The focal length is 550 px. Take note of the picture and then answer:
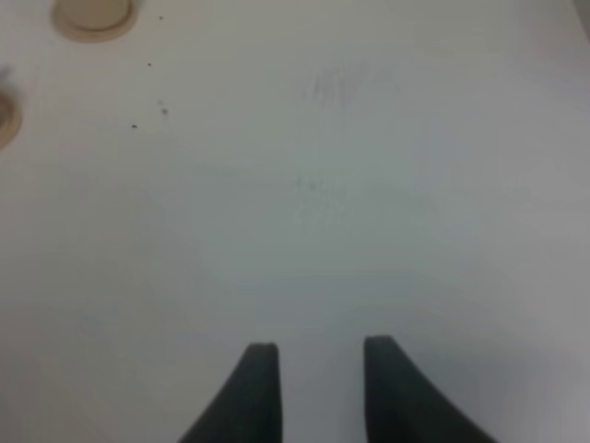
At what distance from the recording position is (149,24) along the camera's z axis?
554 millimetres

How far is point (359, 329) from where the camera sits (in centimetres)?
39.4

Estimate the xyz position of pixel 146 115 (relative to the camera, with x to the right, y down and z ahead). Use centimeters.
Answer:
(-12.8, -9.5, 48.9)

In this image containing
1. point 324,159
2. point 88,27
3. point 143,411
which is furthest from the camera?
point 88,27

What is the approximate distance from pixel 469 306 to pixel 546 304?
0.192ft

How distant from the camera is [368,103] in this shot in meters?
0.517

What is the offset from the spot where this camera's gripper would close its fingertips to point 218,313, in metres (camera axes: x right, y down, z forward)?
(-0.058, 0.032, 0.273)

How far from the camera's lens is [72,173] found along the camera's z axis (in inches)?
17.72

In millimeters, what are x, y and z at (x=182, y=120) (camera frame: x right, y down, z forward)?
(-97, -92, 489)

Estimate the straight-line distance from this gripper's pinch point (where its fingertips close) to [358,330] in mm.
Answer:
281

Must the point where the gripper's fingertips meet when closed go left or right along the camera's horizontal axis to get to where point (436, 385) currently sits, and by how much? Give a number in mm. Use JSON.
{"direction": "right", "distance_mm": 92}

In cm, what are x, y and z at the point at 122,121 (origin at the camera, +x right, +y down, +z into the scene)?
(-14.8, -9.0, 48.3)

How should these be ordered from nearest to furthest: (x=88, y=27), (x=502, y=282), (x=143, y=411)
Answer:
(x=143, y=411), (x=502, y=282), (x=88, y=27)

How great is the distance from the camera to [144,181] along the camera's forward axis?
0.450m

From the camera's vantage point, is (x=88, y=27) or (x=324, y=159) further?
(x=88, y=27)

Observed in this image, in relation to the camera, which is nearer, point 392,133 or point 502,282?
point 502,282

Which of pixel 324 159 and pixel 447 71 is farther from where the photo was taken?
pixel 447 71

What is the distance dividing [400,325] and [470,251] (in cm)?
8.9

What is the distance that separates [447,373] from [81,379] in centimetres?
32.4

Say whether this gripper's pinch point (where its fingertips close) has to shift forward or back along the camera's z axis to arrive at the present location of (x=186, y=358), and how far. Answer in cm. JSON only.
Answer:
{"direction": "forward", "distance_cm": 25.5}

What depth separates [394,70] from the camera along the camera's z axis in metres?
0.543

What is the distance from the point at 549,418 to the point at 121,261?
1.152ft

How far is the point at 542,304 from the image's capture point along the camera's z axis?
41.6 cm

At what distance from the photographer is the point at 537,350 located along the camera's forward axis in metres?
0.109

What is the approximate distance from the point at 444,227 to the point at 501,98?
0.550ft

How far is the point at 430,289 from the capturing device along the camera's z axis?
416 mm

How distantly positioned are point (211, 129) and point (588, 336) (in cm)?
33.8
